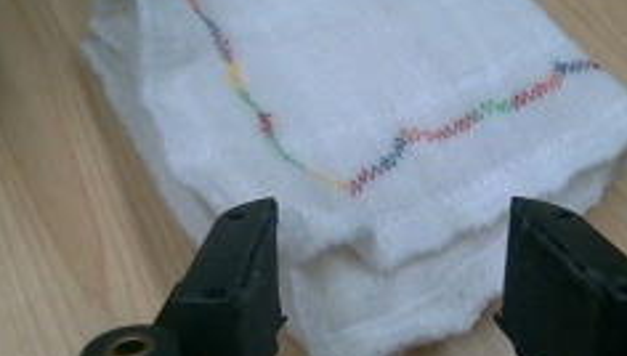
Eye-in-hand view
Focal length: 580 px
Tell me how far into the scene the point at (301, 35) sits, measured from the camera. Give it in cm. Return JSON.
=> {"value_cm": 18.0}
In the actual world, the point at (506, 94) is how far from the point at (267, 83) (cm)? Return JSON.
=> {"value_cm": 7.0}
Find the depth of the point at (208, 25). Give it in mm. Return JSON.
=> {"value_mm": 179}
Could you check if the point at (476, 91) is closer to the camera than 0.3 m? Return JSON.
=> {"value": true}
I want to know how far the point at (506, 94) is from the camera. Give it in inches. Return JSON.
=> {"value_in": 6.6}
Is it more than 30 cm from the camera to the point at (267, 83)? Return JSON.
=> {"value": false}
